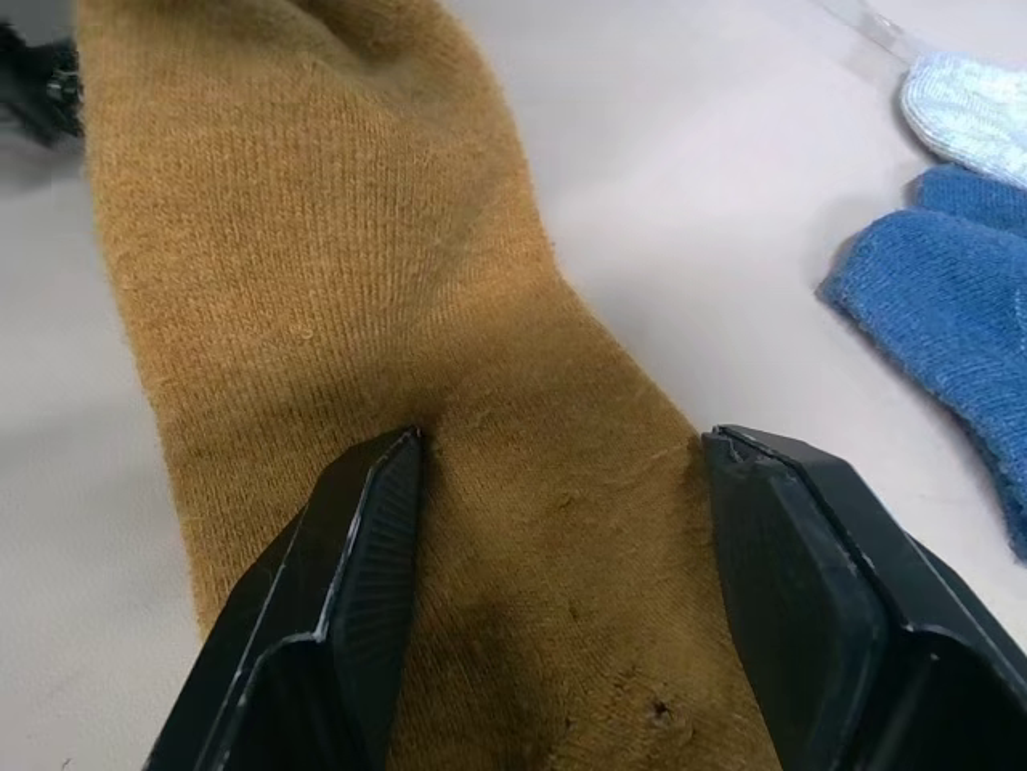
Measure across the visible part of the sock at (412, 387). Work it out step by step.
Physical size: about 7.3 cm
Opposite edges: (164, 453), (608, 336)
Size in the image = sqrt((608 - 164)^2 + (453 - 336)^2) = 459 px
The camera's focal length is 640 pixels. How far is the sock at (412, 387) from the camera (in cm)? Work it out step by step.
Depth = focal length * physical size / size in the image = 640 * 7.3 / 459 = 10.2 cm
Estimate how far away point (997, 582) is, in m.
0.115
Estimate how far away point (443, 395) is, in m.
0.102
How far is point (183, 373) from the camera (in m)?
0.092
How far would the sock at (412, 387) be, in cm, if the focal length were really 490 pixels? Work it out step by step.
Depth = focal length * physical size / size in the image = 490 * 7.3 / 459 = 7.8 cm
